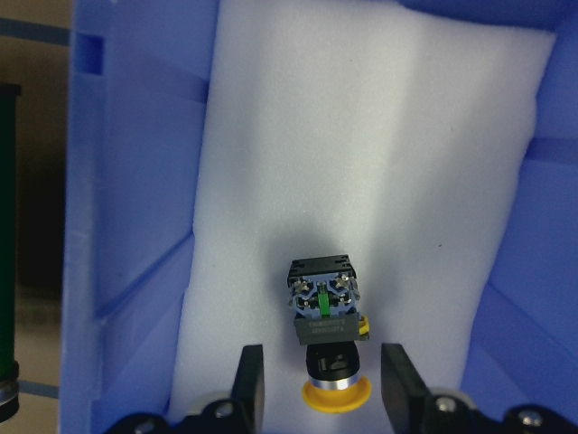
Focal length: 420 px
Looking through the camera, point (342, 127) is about 23.7 cm away.
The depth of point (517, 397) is 21.7 cm.
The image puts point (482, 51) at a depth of 22.5 cm.
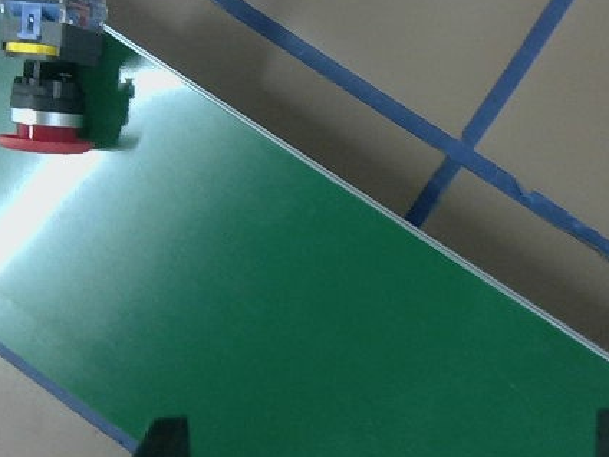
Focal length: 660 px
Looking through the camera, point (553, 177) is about 33.2 cm away.
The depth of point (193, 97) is 29.3 cm.
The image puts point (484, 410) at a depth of 28.3 cm.
